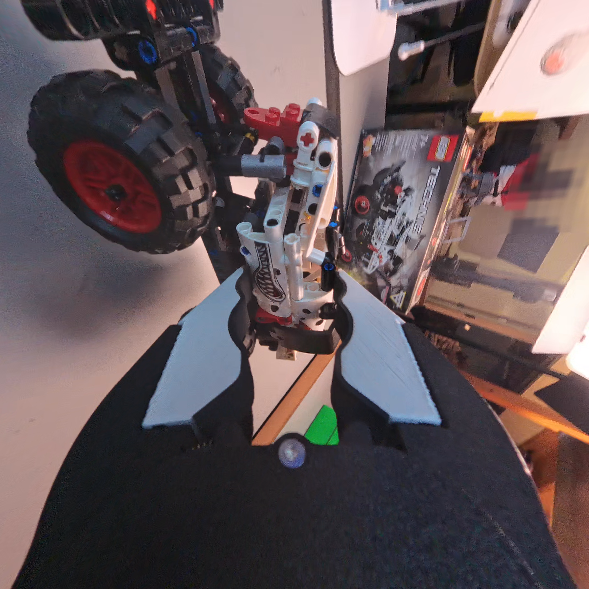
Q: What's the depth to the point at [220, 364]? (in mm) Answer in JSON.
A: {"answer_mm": 76}
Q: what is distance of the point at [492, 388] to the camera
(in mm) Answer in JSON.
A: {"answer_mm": 3371}
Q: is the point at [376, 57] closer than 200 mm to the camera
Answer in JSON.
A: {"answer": false}
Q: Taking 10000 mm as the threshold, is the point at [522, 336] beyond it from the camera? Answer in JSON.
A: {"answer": false}
